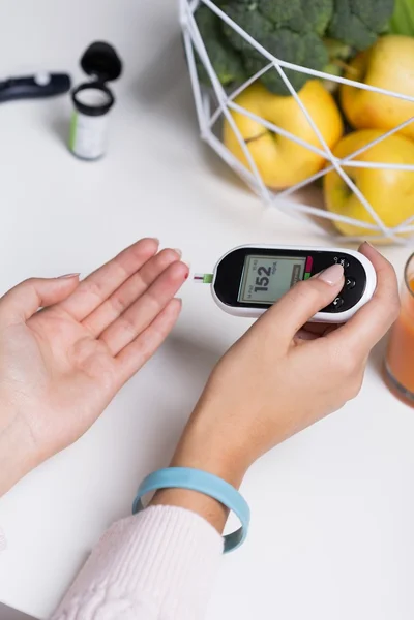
The blue silicone bracelet at (201,487) — depth? I need it in meters.
Answer: 0.754
What's the camera depth reading for pixel (193,220)? I need it in meters.
Answer: 0.976
Range to pixel (203,421)? I need it in meters.
Answer: 0.785
How far are the blue silicone bracelet at (201,487) and pixel (299,265) from each other? I need it in meters.
Answer: 0.175
Camera-to-pixel (299,265) range? I need it in meters.
Answer: 0.843
Pixel (115,36) is how far from the camera? I need it in meters.
Answer: 1.125
How far apart, point to point, are pixel (203,421) and pixel (115,36)? I need it in meters.
Answer: 0.470
